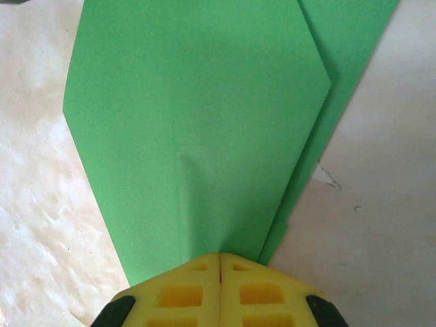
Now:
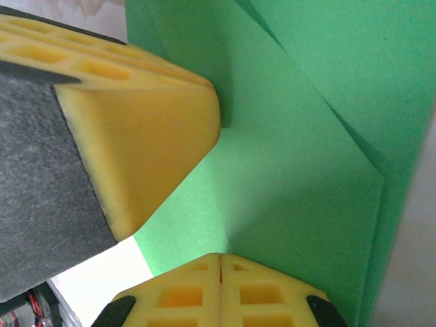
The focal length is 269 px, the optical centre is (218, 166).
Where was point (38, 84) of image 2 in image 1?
out of view
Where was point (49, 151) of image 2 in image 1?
out of view
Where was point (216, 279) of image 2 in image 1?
on the gripper
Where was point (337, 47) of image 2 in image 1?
out of view
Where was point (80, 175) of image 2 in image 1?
out of view
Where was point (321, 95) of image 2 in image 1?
out of view
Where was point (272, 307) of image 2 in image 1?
on the gripper
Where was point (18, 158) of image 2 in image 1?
out of view
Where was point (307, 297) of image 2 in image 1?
on the gripper
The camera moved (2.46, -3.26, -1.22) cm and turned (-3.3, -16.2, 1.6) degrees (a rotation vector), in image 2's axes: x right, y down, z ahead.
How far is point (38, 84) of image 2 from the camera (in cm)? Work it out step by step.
Match in image 1: out of view, so can't triangulate
Depth ≈ 3.9 cm
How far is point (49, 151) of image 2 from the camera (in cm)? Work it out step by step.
Match in image 1: out of view, so can't triangulate
Depth ≈ 4.4 cm
